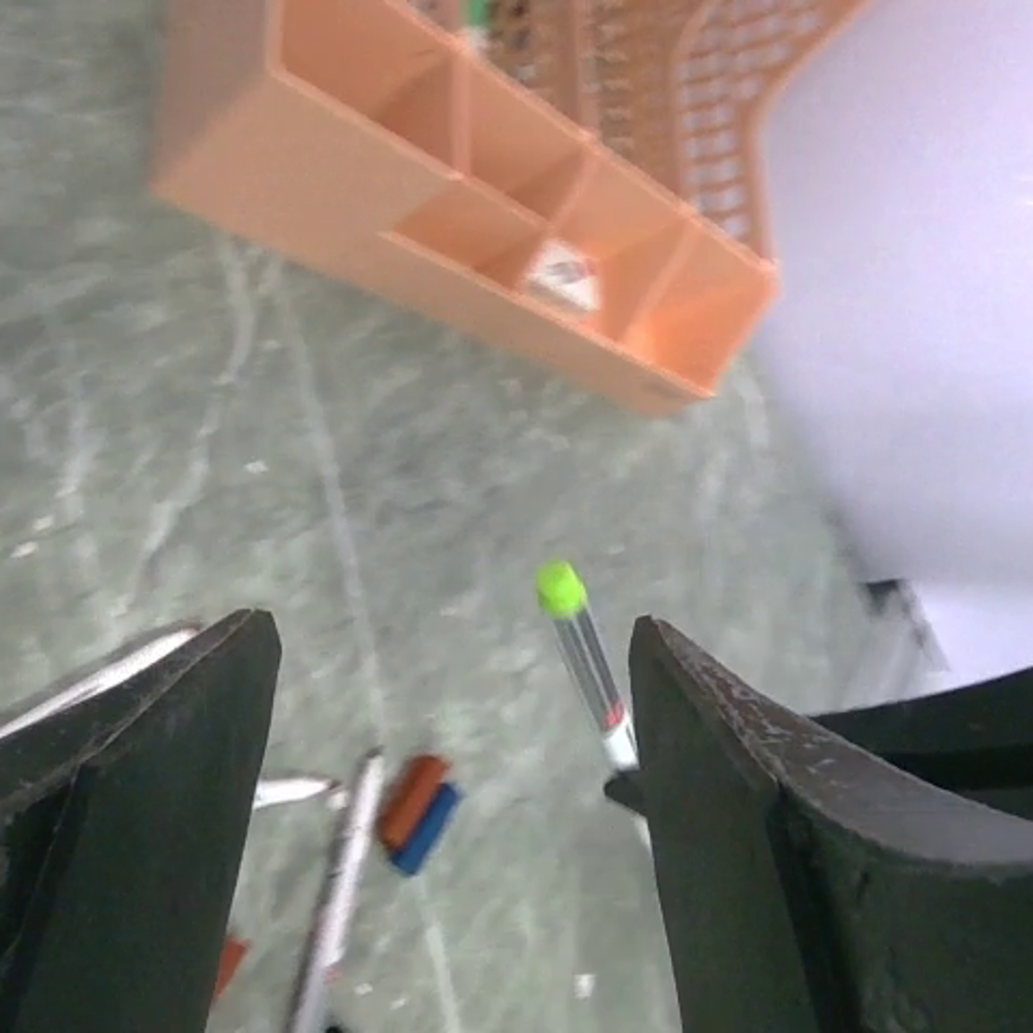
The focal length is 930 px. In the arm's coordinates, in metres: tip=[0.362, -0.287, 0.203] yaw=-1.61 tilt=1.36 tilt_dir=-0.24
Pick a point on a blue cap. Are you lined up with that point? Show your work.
Blue cap: at (427, 833)
Where the gripper would land if lowered vertically: (20, 751)
Error right in the image: about 0.155 m
Error up in the image: about -0.015 m
Image right, in the arm's axes = (cos(yaw), sin(yaw)) = (cos(-1.61), sin(-1.61)) = (-0.039, -0.999)
Image up, in the arm's axes = (-sin(yaw), cos(yaw)) = (0.999, -0.039)
Move = error right * image right + error up * image up = 0.155 * (-0.039, -0.999) + (-0.015) * (0.999, -0.039) = (-0.021, -0.154) m
Goal = tip + move = (0.362, -0.287) + (-0.021, -0.154) = (0.341, -0.441) m
Length of the move = sqrt((-0.021)^2 + (-0.154)^2) = 0.155 m
Lined up (within 0.02 m)? 0.155 >= 0.02, so no
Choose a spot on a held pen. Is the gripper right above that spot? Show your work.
Held pen: at (586, 657)
Where the gripper would land if lowered vertically: (20, 751)
Error right in the image: about 0.066 m
Error up in the image: about 0.013 m
Image right, in the arm's axes = (cos(yaw), sin(yaw)) = (cos(-1.61), sin(-1.61)) = (-0.039, -0.999)
Image up, in the arm's axes = (-sin(yaw), cos(yaw)) = (0.999, -0.039)
Move = error right * image right + error up * image up = 0.066 * (-0.039, -0.999) + 0.013 * (0.999, -0.039) = (0.010, -0.066) m
Goal = tip + move = (0.362, -0.287) + (0.010, -0.066) = (0.372, -0.353) m
Length of the move = sqrt(0.010^2 + (-0.066)^2) = 0.067 m
Lined up (within 0.02 m)? 0.067 >= 0.02, so no
